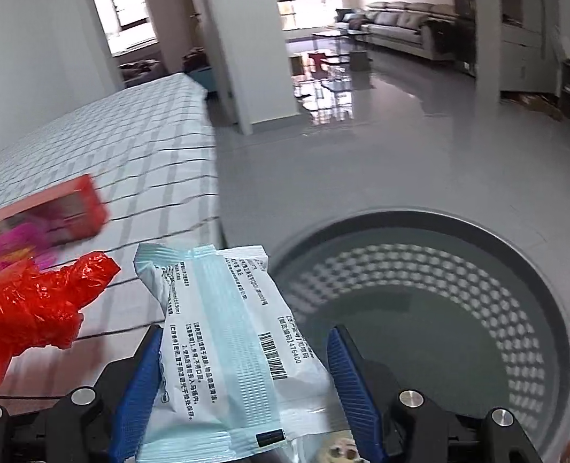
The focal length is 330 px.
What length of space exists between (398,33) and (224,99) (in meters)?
3.055

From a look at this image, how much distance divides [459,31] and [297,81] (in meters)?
2.350

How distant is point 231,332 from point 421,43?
467.1 cm

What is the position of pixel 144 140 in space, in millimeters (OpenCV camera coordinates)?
(-207, -140, 451)

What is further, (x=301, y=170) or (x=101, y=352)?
(x=301, y=170)

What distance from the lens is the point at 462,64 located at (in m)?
3.446

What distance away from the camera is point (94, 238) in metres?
0.276

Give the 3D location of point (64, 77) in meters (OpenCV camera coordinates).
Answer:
(-1.391, -1.056, 1.622)

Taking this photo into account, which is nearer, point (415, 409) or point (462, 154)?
point (415, 409)

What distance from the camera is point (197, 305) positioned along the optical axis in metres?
0.116

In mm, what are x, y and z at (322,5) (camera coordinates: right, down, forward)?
(904, -4659, 5602)

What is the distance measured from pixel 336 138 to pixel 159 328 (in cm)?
217.2

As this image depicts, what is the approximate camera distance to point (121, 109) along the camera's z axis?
0.714m

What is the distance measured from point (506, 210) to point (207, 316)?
1.711 metres

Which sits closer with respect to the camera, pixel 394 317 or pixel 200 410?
pixel 200 410

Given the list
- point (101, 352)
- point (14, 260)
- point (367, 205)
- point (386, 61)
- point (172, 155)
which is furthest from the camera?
point (386, 61)

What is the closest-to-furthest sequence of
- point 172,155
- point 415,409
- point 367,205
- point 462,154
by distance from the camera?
point 415,409, point 172,155, point 367,205, point 462,154

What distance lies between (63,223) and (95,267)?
16.7cm

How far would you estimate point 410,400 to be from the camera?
0.072m

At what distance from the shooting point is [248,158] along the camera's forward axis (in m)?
2.039

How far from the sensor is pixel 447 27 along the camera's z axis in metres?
3.253

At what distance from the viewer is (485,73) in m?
2.593

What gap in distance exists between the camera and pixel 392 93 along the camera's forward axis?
112.60 inches
